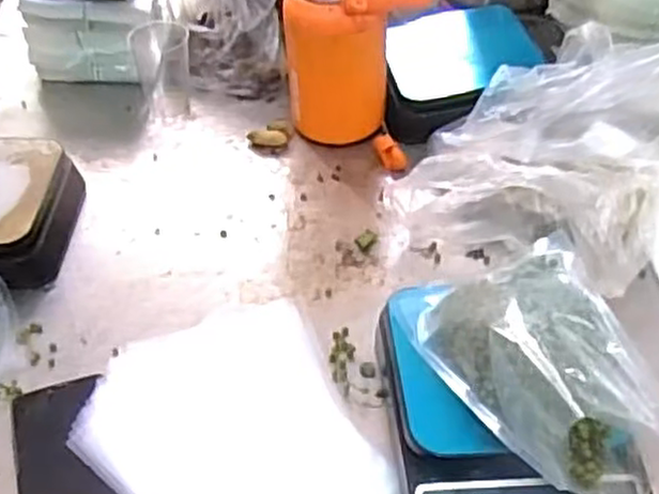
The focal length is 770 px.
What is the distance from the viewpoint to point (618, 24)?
0.90 meters

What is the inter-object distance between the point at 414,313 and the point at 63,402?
0.27 metres

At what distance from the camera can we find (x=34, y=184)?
2.268ft

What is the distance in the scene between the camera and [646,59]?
699 mm

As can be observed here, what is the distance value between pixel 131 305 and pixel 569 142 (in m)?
0.43

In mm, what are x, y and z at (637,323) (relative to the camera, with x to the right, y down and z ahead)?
(250, 63, 654)

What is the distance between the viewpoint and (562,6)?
97.5 cm

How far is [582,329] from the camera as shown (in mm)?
506

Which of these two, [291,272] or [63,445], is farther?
[291,272]

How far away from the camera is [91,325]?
0.64 m

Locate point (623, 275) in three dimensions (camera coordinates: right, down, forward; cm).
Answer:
(23.9, 2.4, 65.6)

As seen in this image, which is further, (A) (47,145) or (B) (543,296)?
(A) (47,145)

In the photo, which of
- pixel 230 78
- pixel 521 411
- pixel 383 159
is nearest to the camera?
pixel 521 411

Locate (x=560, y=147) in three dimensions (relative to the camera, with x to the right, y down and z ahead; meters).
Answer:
(0.211, -0.092, 0.736)

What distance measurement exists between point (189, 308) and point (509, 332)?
28.3cm

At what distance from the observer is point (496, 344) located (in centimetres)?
49.3

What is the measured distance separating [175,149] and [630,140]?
0.44 meters

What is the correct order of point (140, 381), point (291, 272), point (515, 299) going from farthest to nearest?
point (291, 272)
point (140, 381)
point (515, 299)

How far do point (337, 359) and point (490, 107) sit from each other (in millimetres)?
287

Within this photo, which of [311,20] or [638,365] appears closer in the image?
[638,365]

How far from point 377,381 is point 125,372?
0.650 feet

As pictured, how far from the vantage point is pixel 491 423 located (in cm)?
48.8

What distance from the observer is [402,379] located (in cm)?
54.1
